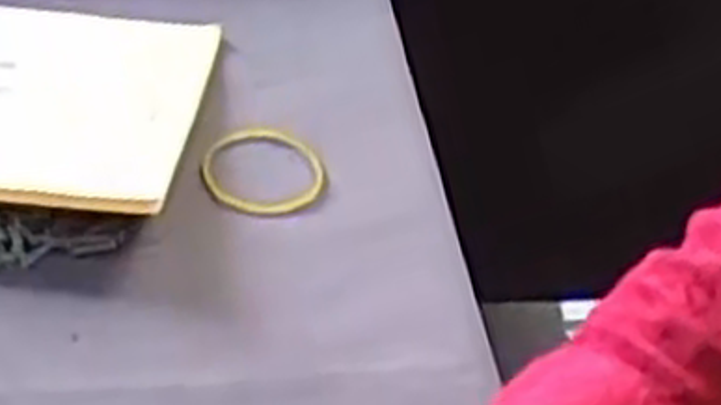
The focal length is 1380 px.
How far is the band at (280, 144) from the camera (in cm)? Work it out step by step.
Edge pixels: (198, 173), (328, 173)
True size ≈ 4.9 cm
Size in the image = 328 - 198 = 130 px
Distance = focal length * true size / size in the image = 1380 * 4.9 / 130 = 52.0 cm
